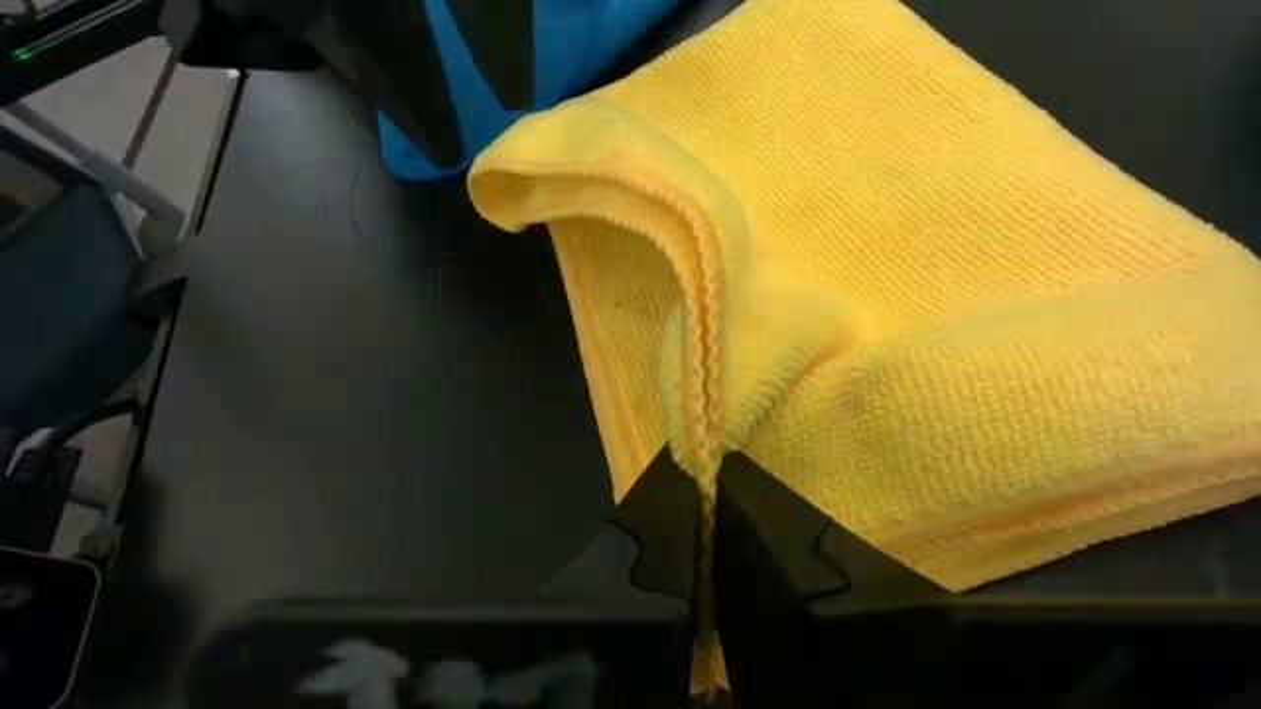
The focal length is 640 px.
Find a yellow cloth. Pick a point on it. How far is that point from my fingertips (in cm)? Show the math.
Where the fingertips would meet: pixel (697, 467), depth ≈ 10.9 cm
Yellow cloth: pixel (895, 302), depth ≈ 15.6 cm
Ahead = object depth - fingertip depth = 15.6 - 10.9 = 4.7 cm
Right of the fingertips ≈ 5.3 cm
Down from the fingertips ≈ -3.2 cm
Straight-line distance = √(ahead² + right² + down²) = √(4.7² + 5.3² + (-3.2)²) = 7.8 cm
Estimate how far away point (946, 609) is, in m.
0.04
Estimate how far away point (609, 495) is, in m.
0.17
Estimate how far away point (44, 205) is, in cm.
102.5
